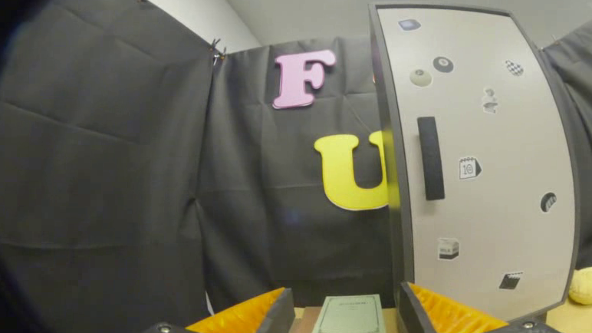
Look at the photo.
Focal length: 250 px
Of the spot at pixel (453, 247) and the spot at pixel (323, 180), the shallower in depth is the spot at pixel (453, 247).
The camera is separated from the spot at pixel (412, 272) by 35.3 centimetres.
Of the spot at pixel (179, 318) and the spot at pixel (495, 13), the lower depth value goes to the spot at pixel (495, 13).
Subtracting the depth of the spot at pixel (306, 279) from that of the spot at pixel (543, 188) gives -59.8 centimetres.
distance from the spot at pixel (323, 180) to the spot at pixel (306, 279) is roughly 46.1 centimetres
